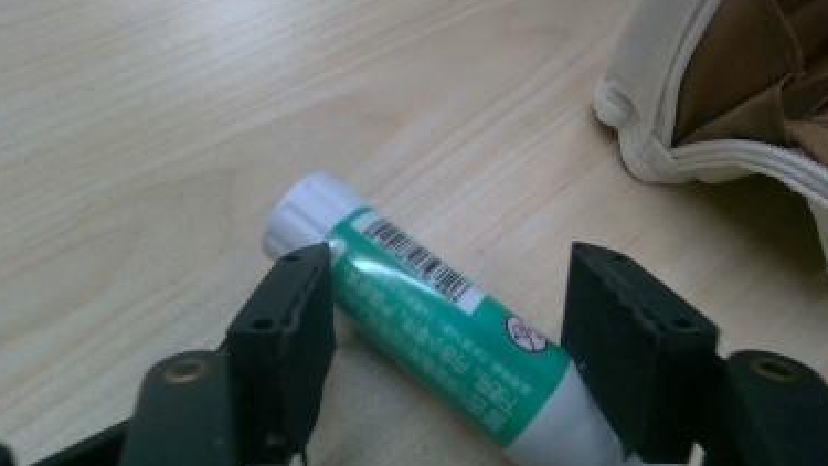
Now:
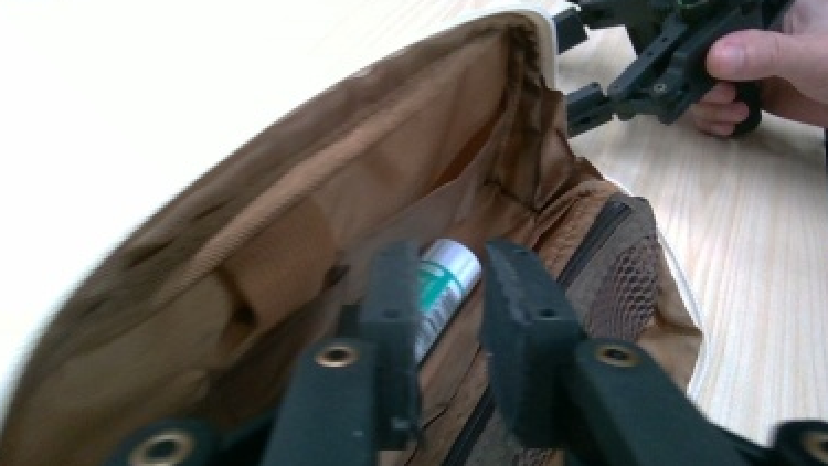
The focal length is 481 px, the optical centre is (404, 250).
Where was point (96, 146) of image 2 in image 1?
out of view
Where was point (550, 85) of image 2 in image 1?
moved
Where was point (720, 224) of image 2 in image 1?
out of view
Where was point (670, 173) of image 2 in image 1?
out of view
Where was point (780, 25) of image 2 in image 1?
out of view
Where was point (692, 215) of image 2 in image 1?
out of view
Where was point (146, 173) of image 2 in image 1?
out of view
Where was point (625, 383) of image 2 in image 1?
on the gripper
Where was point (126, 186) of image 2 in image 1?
out of view
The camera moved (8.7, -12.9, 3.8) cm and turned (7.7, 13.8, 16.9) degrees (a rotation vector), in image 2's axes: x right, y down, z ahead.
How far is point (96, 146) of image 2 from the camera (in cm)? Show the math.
Match in image 1: out of view, so can't triangulate
Estimated depth ≈ 23.7 cm
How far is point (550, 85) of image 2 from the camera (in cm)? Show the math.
Match in image 1: it moved, so can't triangulate
Estimated depth ≈ 18.4 cm
